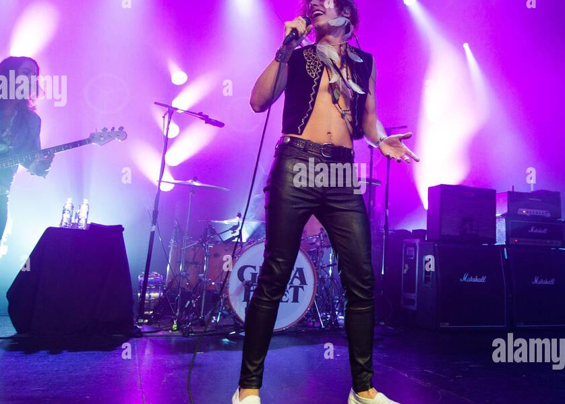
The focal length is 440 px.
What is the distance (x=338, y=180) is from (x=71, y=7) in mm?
8237

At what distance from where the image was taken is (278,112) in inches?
381

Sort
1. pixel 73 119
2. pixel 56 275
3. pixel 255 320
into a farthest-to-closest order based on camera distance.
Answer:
pixel 73 119
pixel 56 275
pixel 255 320

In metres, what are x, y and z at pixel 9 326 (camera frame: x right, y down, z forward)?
(-2.92, 1.35, 5.05)

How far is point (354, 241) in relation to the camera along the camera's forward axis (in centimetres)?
214

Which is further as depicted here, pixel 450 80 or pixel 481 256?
pixel 450 80

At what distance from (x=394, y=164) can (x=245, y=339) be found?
7.06m

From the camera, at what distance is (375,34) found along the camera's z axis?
871cm

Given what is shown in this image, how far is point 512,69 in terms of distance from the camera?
8350mm

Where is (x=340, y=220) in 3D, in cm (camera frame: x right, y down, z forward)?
(30, 10, 216)

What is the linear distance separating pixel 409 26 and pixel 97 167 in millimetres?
6720

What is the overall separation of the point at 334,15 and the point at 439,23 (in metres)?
7.32

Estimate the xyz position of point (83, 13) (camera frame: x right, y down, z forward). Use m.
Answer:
(-3.61, -3.46, 8.52)

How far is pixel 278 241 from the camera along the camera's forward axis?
2100mm

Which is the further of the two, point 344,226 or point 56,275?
point 56,275

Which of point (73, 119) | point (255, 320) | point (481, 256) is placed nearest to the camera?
point (255, 320)

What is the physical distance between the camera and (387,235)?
5.43 m

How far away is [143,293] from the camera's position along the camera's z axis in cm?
507

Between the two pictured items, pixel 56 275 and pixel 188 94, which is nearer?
pixel 56 275

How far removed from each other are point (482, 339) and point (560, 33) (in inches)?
246

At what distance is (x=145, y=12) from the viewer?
876 centimetres

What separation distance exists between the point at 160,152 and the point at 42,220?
2393 millimetres

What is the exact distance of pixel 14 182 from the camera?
26.8 feet
